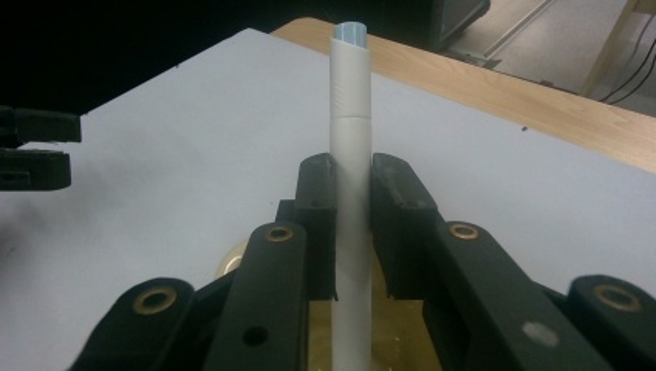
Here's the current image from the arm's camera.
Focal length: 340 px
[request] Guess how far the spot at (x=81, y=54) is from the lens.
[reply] about 473 mm
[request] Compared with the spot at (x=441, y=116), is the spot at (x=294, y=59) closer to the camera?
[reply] no
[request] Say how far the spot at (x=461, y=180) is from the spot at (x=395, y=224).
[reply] about 204 mm
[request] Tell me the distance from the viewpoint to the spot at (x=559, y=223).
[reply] about 228 mm
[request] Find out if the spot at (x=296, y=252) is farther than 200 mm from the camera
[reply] no
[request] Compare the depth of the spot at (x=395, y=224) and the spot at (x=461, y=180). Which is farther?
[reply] the spot at (x=461, y=180)
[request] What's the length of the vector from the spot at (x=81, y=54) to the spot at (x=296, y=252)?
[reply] about 567 mm
